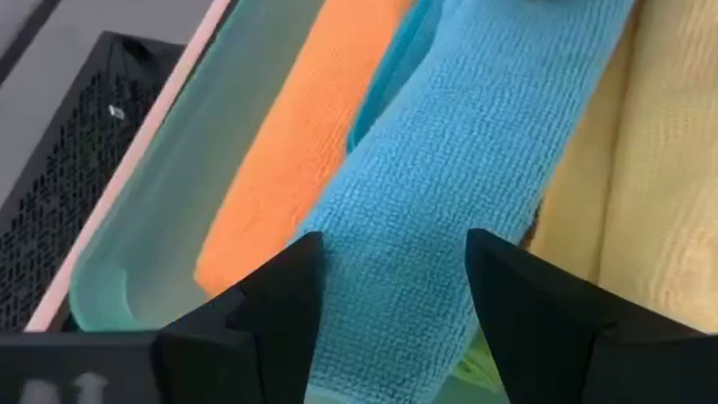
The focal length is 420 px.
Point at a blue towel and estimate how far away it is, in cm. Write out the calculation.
Location: (445, 171)
Opposite edges: (383, 114), (541, 195)
Apparent size = sqrt((541 - 383)^2 + (195 - 114)^2) = 178 px
Real size ≈ 5.1 cm
Distance = focal length * real size / apparent size = 420 * 5.1 / 178 = 12.0 cm
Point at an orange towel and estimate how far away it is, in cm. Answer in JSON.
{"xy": [294, 157], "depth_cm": 15.7}
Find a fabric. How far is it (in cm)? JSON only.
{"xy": [682, 229], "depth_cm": 10.1}
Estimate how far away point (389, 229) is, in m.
0.112
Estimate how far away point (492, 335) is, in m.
0.090
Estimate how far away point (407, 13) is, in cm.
16.8
